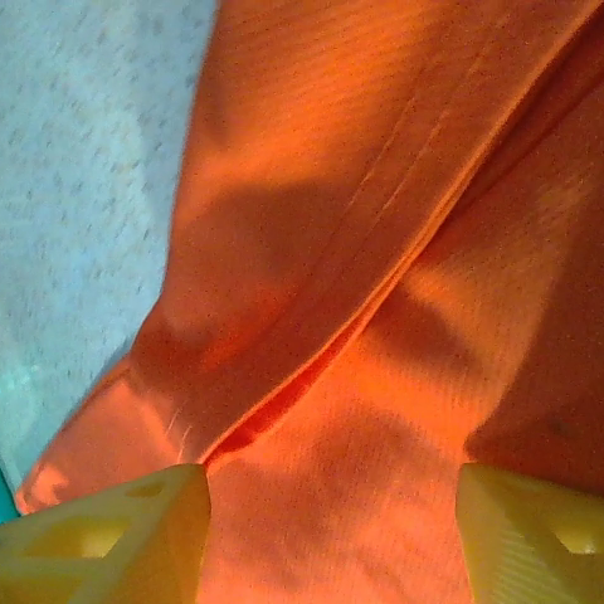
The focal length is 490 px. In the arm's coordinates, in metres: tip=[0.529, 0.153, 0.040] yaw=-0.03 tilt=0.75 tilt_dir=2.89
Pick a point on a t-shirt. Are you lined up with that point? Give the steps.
T-shirt: pixel (424, 252)
Spot straight below the gripper: (394, 444)
Gap right in the picture ≈ 0.006 m
Gap up in the picture ≈ 0.043 m
Picture right, in the arm's axes = (cos(yaw), sin(yaw)) = (cos(-0.03), sin(-0.03)) = (1.000, -0.030)
Picture up, in the arm's axes = (-sin(yaw), cos(yaw)) = (0.030, 1.000)
Move = gap right × picture right + gap up × picture up = 0.006 × (1.000, -0.030) + 0.043 × (0.030, 1.000) = (0.007, 0.043) m
Target = tip + move = (0.529, 0.153) + (0.007, 0.043) = (0.536, 0.196) m
Distance to move = √(0.007² + 0.043²) = 0.044 m
Lined up (within 0.02 m)? 0.044 ≥ 0.02, so no
